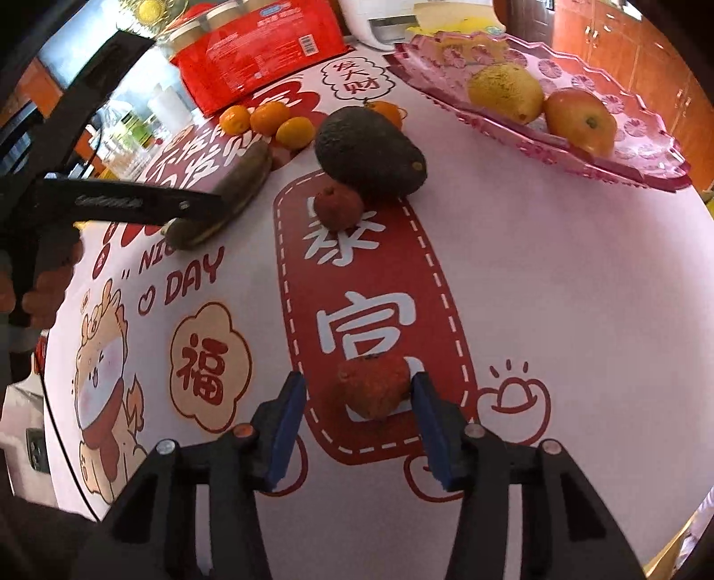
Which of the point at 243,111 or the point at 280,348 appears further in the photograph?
the point at 243,111

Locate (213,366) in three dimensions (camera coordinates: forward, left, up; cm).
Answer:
(16.1, 9.7, -4.0)

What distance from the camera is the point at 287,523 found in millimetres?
115

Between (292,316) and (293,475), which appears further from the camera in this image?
(292,316)

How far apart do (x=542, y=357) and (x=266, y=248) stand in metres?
0.189

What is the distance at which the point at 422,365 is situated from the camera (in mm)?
134

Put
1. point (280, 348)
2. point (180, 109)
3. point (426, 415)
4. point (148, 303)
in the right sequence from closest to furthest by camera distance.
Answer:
point (426, 415), point (280, 348), point (148, 303), point (180, 109)

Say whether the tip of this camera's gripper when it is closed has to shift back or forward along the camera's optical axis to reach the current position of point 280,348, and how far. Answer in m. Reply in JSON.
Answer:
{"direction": "forward", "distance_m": 0.025}

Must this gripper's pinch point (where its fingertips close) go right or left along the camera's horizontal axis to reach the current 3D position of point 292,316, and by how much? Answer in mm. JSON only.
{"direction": "left", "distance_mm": 41}

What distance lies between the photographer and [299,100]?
278 millimetres

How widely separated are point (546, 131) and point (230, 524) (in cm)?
31.9

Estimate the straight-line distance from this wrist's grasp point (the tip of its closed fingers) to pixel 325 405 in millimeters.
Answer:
25

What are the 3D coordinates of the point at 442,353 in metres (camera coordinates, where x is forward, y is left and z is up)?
(0.133, -0.043, -0.023)

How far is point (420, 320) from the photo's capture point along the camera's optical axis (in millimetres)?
142

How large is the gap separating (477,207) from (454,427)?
14.1 cm

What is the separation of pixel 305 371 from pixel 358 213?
0.326ft

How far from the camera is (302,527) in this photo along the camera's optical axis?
0.113 m

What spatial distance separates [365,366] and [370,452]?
50mm

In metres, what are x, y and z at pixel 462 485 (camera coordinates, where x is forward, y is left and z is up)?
(0.062, -0.030, -0.051)

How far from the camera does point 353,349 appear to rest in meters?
0.145

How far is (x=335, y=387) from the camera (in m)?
0.139

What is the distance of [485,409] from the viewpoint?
11.8cm

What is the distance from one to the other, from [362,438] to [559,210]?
0.195 metres

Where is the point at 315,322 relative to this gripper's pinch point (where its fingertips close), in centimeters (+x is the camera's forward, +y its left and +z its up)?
(2.6, 2.5, 2.8)

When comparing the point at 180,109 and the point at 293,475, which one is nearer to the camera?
the point at 293,475

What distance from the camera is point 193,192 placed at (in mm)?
135

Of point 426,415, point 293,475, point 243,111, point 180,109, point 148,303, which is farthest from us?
point 180,109
